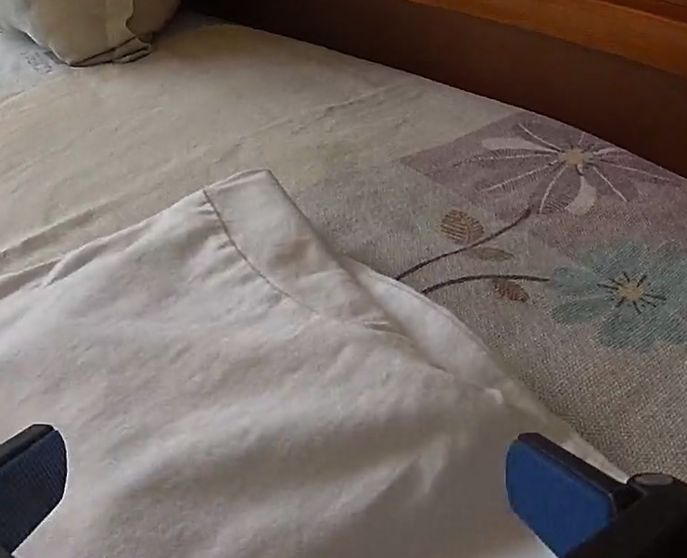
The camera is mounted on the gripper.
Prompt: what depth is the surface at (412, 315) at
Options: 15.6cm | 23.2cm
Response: 23.2cm

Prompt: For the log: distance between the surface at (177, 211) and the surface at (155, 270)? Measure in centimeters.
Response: 2.9cm

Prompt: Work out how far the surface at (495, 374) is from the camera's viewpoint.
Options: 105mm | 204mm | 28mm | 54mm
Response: 204mm

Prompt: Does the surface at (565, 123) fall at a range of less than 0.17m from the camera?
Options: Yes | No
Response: No

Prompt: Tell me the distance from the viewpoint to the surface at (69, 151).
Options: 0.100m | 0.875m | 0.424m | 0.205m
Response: 0.424m

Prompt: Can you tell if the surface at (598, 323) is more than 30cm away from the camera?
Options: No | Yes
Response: No

